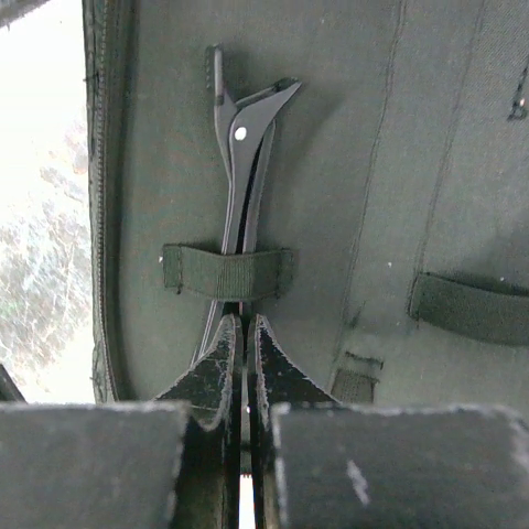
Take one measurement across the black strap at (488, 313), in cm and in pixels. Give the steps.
Real size ≈ 1.7 cm
Endpoints: (483, 341), (493, 291)
Size in the image = sqrt((493 - 483)^2 + (341 - 291)^2) = 51 px
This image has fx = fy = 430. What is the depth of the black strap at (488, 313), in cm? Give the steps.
Depth = focal length * real size / size in the image = 430 * 1.7 / 51 = 14.3 cm
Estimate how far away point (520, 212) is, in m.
0.129
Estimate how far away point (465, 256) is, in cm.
13.9
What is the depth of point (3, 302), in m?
0.261
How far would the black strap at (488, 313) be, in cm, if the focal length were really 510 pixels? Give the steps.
Depth = focal length * real size / size in the image = 510 * 1.7 / 51 = 17.0 cm
